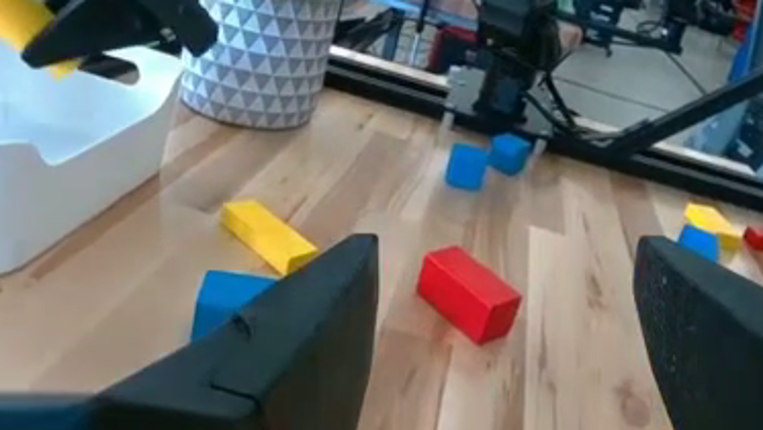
[request] sideways and vertical correction to aim the gripper at the red block @ (475, 299)?
(1) left by 0.0 inches; up by 6.4 inches (2) left by 0.0 inches; down by 6.4 inches
[reply] 2
[request] Give the horizontal offset in the image from the fingertips to the small blue block @ (230, 289).
(1) left by 5.0 inches (2) right by 5.0 inches
[reply] 1
